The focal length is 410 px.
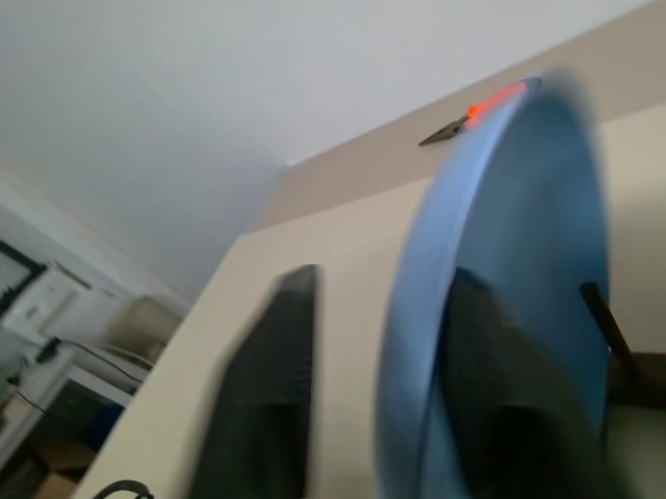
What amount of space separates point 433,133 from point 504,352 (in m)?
0.546

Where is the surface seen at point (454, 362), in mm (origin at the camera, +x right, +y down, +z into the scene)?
(21, 19, 68)

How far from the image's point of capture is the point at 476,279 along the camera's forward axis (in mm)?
80

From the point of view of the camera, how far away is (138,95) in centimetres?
83.8

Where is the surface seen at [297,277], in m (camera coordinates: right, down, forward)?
(-0.006, 0.006, 0.086)

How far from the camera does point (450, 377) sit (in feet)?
0.222

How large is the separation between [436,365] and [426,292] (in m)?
0.013

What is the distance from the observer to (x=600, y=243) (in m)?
0.191

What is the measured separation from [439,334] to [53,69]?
105.3cm

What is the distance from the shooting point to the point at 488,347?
0.064 metres

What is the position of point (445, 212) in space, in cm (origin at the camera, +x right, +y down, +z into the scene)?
(2.4, -0.7, 8.3)

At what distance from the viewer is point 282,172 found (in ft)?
2.888

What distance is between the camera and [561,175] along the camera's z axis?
6.64 inches

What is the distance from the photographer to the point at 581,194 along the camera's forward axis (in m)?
0.179

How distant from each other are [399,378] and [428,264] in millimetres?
22

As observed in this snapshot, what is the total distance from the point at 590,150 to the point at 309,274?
0.494ft

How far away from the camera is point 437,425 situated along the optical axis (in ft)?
0.236
